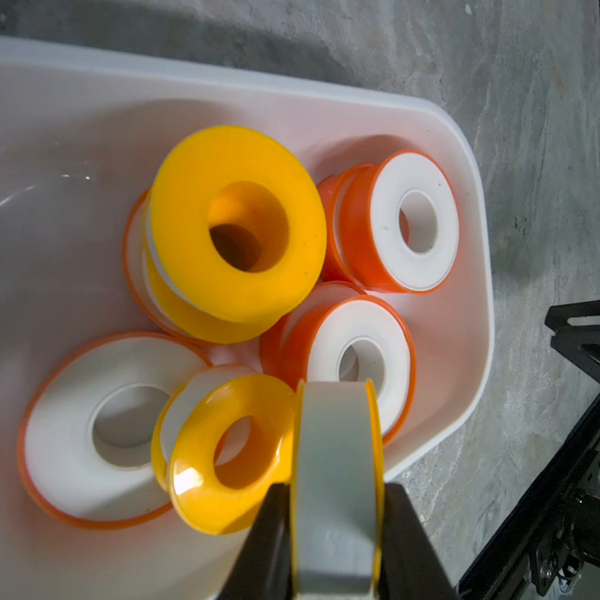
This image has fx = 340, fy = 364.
Operator: How broad is the sealing tape?
A. 4.3 inches B. 0.7 inches C. 1.3 inches D. 2.3 inches
Robot: D
Operator: Camera-to-storage box range?
A. 2.2 inches B. 1.2 inches C. 4.2 inches
Robot: C
